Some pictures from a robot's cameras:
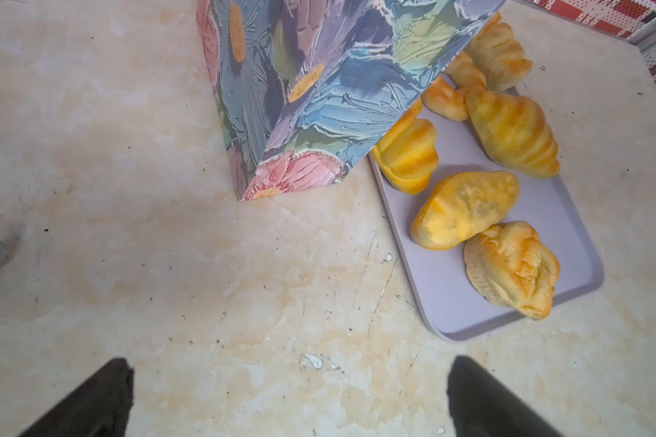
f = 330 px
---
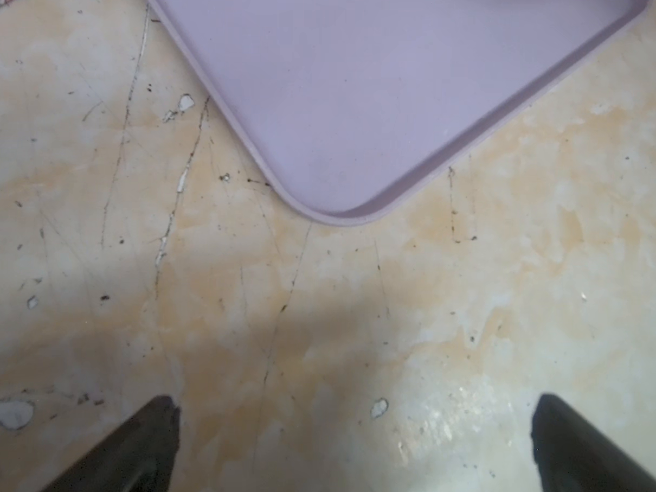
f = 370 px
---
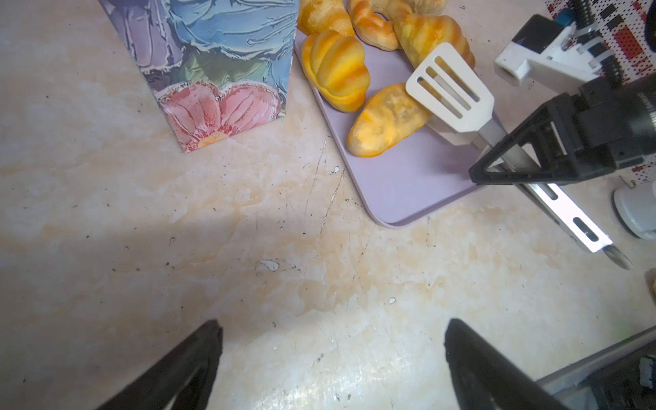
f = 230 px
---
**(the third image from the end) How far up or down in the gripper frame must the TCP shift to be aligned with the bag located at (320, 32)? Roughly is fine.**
For the arm to point straight at the bag located at (320, 32), its up/down shift in the gripper's own frame is 82 millimetres up.

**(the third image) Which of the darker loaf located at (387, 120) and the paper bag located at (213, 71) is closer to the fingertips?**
Between the paper bag located at (213, 71) and the darker loaf located at (387, 120), the closer to the fingers is the paper bag.

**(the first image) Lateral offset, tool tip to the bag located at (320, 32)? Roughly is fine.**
The off-center distance of the bag located at (320, 32) from the gripper centerline is 15 millimetres to the right.

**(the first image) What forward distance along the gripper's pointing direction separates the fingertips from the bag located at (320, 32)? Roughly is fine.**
The bag located at (320, 32) lies ahead of the gripper tips, along the gripper axis, by 90 millimetres.

